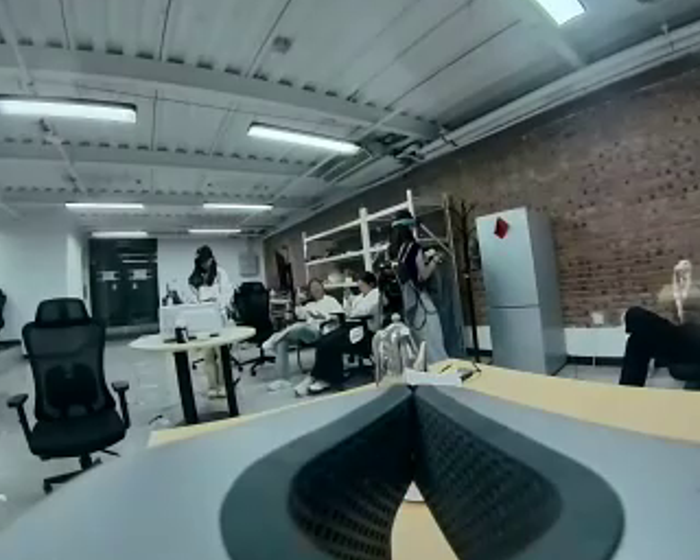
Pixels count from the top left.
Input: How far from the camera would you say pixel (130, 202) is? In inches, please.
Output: Pixel (130, 202) sits about 181.8 in away.
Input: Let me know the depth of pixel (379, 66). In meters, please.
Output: Depth: 2.442 m.
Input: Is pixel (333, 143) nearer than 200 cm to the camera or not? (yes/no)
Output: no
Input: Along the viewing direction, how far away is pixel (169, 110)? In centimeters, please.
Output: I'd say 288.3 cm.
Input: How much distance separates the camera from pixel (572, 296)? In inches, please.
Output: Estimated at 104.8 in.
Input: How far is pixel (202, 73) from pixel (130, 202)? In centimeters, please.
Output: The distance is about 321.4 cm.
